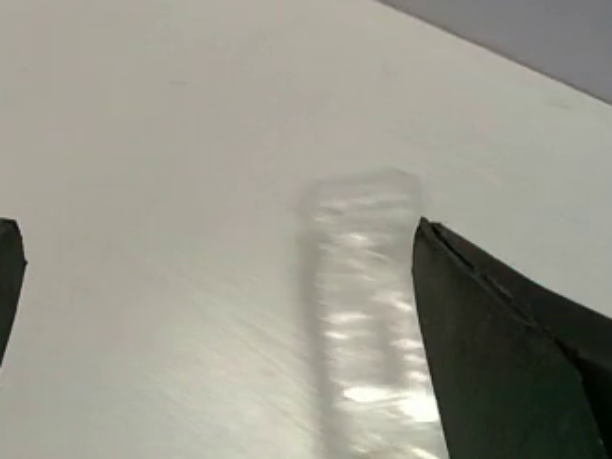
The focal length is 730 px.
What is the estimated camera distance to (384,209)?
540 millimetres

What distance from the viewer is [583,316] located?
0.100 meters

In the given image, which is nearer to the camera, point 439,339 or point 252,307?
point 439,339

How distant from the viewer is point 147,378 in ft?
1.595

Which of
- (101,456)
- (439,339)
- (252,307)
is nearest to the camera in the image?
(439,339)

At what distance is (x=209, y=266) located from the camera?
521 mm

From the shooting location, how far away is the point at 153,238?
1.745 ft

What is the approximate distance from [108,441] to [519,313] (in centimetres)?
41.8

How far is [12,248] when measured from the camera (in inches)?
5.70

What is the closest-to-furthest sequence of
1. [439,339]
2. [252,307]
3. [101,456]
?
[439,339] < [101,456] < [252,307]

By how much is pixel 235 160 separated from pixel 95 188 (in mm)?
110

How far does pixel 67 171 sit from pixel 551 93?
38.6 centimetres

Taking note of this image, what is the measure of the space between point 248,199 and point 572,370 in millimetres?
470

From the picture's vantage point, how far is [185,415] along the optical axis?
18.70 inches

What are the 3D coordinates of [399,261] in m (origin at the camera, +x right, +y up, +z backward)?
(0.064, -0.021, -0.521)

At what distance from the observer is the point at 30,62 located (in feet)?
2.003

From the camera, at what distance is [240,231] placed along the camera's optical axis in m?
0.533

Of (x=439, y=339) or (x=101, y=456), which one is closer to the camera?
(x=439, y=339)

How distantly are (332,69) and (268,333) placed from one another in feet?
0.755

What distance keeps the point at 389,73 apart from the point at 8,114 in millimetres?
319

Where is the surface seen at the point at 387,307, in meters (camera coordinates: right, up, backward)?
(0.054, -0.052, -0.506)

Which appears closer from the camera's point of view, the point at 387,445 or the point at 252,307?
the point at 387,445

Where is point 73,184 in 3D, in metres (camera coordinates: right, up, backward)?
(-0.181, 0.035, -0.554)
